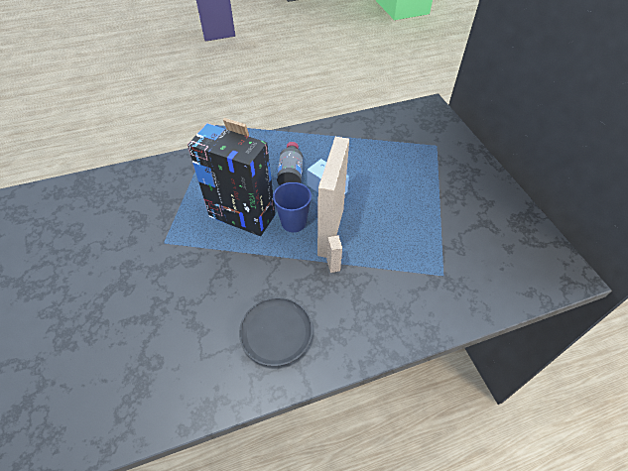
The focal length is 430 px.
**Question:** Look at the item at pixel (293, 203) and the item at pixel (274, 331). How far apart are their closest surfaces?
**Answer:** approximately 7 in

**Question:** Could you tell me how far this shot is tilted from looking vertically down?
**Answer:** approximately 37 degrees

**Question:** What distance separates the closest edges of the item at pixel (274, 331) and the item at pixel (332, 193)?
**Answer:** approximately 5 in

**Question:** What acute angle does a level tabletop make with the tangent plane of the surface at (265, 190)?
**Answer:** approximately 90 degrees

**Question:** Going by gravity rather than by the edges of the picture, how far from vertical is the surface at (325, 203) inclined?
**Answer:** approximately 0 degrees

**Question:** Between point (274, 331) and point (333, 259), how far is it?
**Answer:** approximately 7 in

